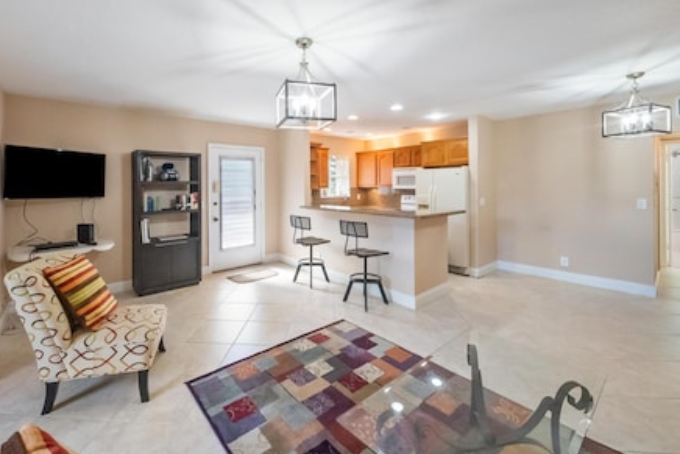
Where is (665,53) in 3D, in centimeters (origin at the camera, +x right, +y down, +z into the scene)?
(260, -143, 293)

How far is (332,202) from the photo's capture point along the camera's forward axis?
694cm

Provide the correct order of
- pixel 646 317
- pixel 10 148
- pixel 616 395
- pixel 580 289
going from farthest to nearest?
pixel 580 289 > pixel 646 317 > pixel 10 148 > pixel 616 395

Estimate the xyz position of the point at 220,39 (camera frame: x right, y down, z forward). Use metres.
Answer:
(-0.90, -1.38, 2.26)

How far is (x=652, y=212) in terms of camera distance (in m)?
4.49

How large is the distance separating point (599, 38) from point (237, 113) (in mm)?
3806

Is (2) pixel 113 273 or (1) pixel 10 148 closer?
(1) pixel 10 148

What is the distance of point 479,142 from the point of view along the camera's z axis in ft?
16.8

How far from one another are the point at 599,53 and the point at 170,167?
15.7 feet

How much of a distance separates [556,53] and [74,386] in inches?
175

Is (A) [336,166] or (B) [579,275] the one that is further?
(A) [336,166]

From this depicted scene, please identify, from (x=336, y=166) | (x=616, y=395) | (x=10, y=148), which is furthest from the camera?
(x=336, y=166)

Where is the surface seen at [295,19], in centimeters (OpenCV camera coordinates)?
(-31, -135, 204)

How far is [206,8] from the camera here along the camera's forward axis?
72.9 inches

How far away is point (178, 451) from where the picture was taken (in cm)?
172

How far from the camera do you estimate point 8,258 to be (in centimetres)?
316

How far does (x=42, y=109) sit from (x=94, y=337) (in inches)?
123

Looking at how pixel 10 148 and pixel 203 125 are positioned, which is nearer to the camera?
pixel 10 148

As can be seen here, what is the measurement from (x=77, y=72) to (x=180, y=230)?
2.42 metres

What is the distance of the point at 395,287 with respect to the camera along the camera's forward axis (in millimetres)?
4027

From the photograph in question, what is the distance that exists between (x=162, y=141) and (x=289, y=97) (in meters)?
3.04

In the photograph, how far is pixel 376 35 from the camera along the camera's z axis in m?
2.34

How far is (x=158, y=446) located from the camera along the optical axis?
1.74 m
